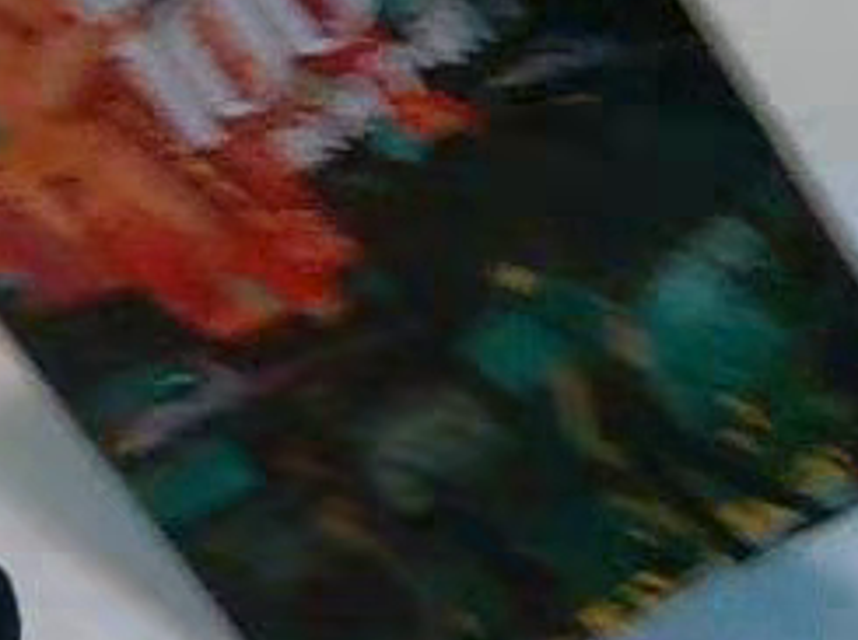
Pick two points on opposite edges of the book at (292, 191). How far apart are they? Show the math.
Actual size ≈ 13.1 cm
Edges: (31, 358), (592, 1)
Size in pixels = √((592 − 31)² + (358 − 1)²) = 665 px
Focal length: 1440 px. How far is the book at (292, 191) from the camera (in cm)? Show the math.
Distance = focal length × actual size ÷ size in pixels = 1440 × 13.1 ÷ 665 = 28.4 cm
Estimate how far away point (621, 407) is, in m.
0.271
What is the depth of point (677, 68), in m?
0.243
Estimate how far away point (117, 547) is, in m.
0.353
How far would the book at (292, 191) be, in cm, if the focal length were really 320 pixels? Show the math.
Distance = focal length × actual size ÷ size in pixels = 320 × 13.1 ÷ 665 = 6.3 cm
